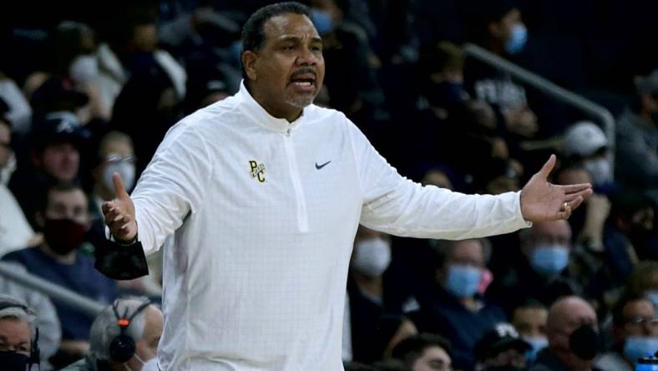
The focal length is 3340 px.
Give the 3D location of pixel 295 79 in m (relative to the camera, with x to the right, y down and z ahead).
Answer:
(-0.11, -0.33, 10.53)

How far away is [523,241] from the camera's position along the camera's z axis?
67.0 ft

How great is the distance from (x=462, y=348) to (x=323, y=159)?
7.35 metres

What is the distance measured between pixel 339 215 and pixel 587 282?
35.6ft

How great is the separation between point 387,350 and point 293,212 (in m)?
6.91

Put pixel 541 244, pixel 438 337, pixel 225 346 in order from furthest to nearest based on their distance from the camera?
pixel 541 244, pixel 438 337, pixel 225 346

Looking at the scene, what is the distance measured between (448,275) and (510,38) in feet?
22.1

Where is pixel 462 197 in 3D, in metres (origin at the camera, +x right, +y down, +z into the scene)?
(0.44, 0.04, 11.02)

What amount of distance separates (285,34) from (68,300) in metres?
5.24

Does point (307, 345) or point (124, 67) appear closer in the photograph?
point (307, 345)

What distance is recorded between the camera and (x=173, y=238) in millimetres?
10391

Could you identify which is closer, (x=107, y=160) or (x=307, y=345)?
(x=307, y=345)

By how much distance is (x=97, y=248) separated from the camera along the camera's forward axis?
969 centimetres

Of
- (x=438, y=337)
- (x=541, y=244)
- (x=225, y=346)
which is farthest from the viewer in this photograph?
(x=541, y=244)

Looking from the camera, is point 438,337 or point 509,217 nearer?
point 509,217

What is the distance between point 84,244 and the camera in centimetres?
1719

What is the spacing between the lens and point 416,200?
1105cm

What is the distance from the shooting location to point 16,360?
1186 cm

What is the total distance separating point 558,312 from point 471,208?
6.05 metres

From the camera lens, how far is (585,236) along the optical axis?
22094 mm

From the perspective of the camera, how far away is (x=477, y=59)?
963 inches

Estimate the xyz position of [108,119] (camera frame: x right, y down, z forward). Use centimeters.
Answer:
(-133, -40, 2016)

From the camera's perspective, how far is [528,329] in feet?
61.6
